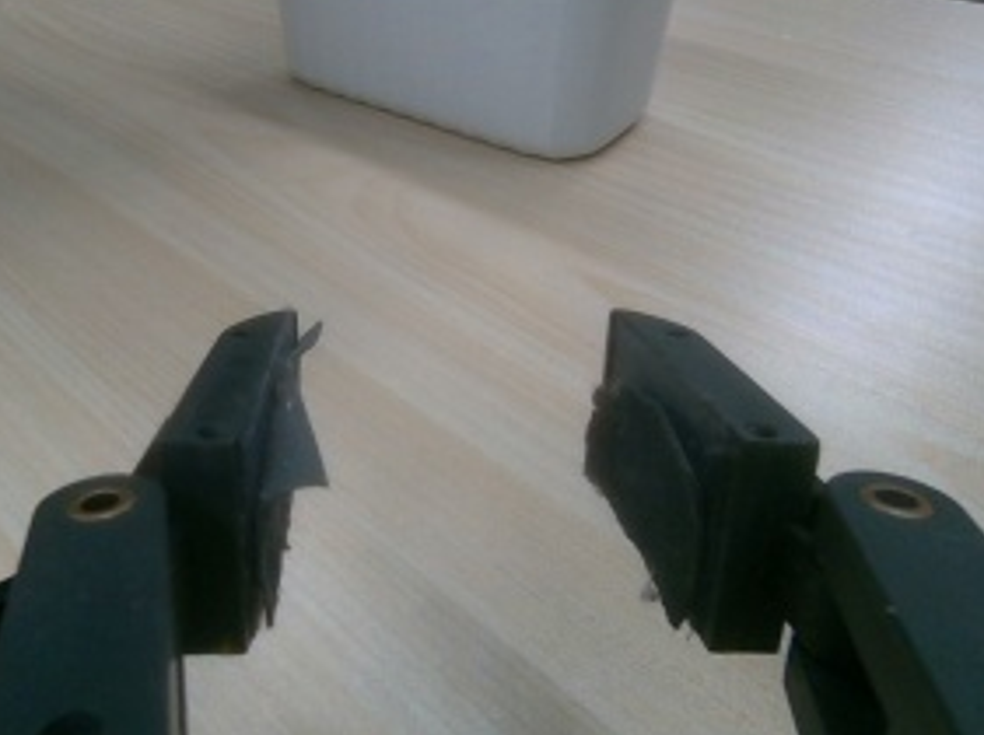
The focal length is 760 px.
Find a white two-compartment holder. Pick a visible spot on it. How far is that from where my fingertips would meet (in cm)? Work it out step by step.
Where the fingertips would meet: pixel (444, 362), depth ≈ 11.2 cm
White two-compartment holder: pixel (474, 8), depth ≈ 24.2 cm
Forward = object depth - fingertip depth = 24.2 - 11.2 = 13.0 cm
Right of the fingertips ≈ 2.0 cm
Down from the fingertips ≈ -10.5 cm
Straight-line distance = √(forward² + right² + down²) = √(13.0² + 2.0² + (-10.5)²) = 16.8 cm
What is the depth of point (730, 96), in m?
0.304
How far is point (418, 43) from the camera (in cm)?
26.4
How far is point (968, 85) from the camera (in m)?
0.308
